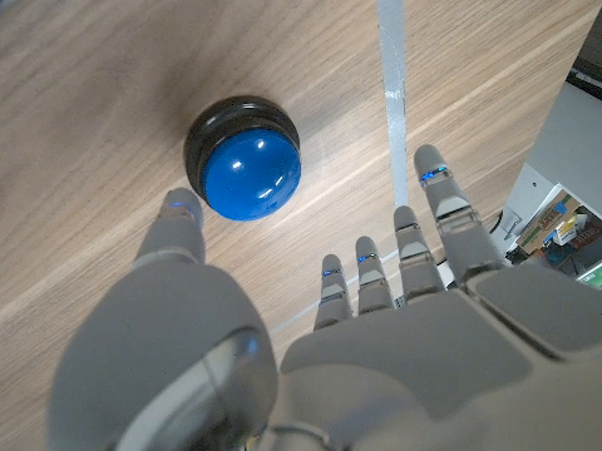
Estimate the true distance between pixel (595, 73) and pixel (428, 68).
About 183.1 centimeters
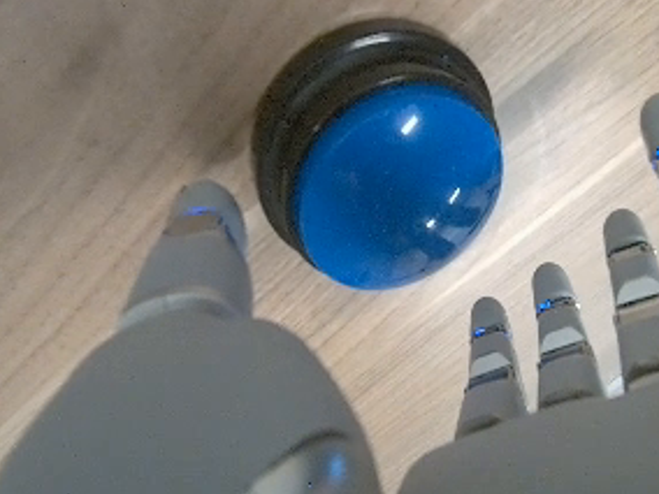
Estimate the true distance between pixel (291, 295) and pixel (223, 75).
About 9.3 centimeters
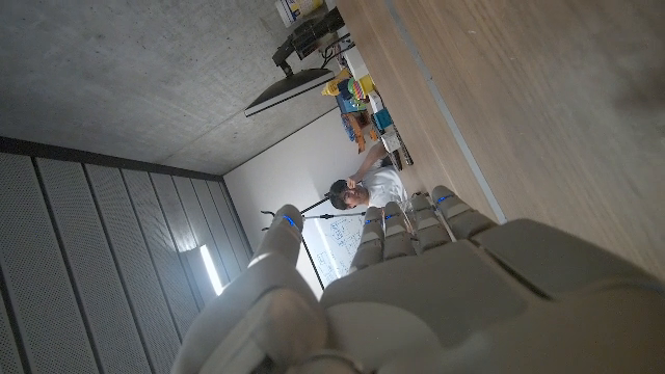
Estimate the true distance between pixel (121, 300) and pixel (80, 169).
About 72.0 centimeters
